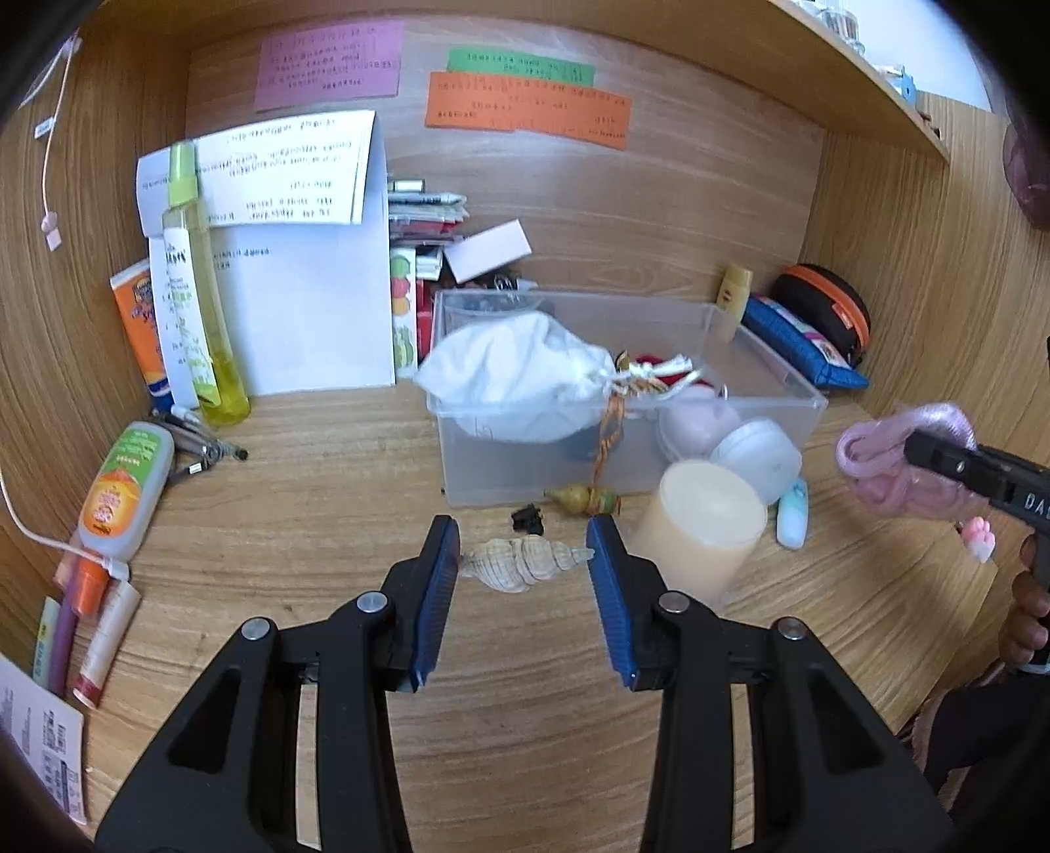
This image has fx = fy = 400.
[request] Splitting the photo down the middle, which half would be wrong to throw away if the cream-coloured round lid is needed, right or left?
[reply] right
[request] If you stood facing the lens, would the yellow-green spray bottle located at <213, 395> be on your right compared to the cream-coloured round lid?
[reply] yes
[request] If this photo were converted to a disparity image with closer points shown lighter, which would be lighter, the yellow-green spray bottle located at <213, 395> or the cream-coloured round lid?
[reply] the cream-coloured round lid
[request] With equal real widths, which would appear wider in the image: the yellow-green spray bottle located at <213, 395> or the cream-coloured round lid?
[reply] the cream-coloured round lid
[request] If the yellow-green spray bottle located at <213, 395> is tapped gently on its left side as the camera sees it, so it shifts a bit, are the white drawstring pouch and the yellow-green spray bottle located at <213, 395> further apart or closer together afterwards?
[reply] closer together
